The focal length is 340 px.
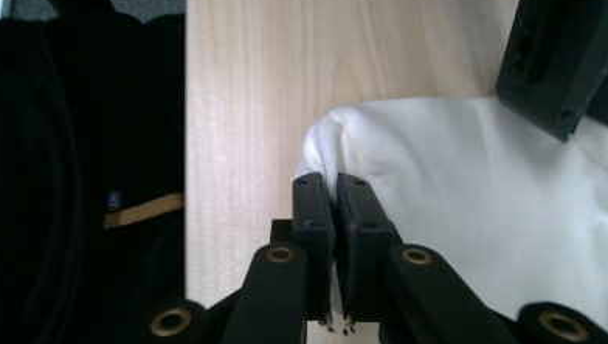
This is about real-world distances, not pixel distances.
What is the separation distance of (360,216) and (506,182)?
8.7 cm

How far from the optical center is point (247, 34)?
15.6 centimetres

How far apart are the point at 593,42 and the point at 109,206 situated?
261 mm

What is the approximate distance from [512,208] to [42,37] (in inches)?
12.64

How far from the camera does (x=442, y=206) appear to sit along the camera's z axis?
12.5cm

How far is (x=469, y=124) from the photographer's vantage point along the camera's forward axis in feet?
0.453

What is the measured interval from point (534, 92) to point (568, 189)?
52mm

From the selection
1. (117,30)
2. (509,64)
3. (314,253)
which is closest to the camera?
(314,253)

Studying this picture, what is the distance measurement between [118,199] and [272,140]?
15.5 centimetres

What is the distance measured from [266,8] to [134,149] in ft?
0.494

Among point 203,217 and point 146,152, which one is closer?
point 203,217

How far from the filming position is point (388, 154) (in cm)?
11.4

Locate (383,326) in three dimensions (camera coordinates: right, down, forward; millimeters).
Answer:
(16, 32, 69)

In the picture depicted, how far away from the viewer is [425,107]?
5.54 inches

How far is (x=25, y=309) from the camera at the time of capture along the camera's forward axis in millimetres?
184

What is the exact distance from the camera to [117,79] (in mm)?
257

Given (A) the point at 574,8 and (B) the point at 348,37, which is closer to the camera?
(A) the point at 574,8

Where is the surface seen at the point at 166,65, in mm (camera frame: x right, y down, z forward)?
(-111, -86, 270)

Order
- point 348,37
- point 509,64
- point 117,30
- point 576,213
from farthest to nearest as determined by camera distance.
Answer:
point 117,30 > point 348,37 > point 576,213 > point 509,64

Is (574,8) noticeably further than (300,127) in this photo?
No

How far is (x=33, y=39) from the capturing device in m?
0.245

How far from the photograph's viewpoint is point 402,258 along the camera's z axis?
0.211ft

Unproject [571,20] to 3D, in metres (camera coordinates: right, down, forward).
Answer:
(0.069, -0.039, 0.088)
